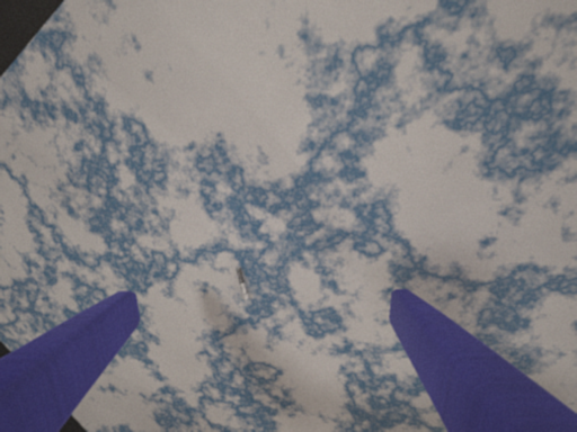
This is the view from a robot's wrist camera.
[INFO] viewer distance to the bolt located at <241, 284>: 14 cm
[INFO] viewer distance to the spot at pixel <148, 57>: 12 cm
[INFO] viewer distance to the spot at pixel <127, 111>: 13 cm
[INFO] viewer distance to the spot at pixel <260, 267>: 14 cm
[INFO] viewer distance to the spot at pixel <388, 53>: 10 cm
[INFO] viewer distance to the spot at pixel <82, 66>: 13 cm
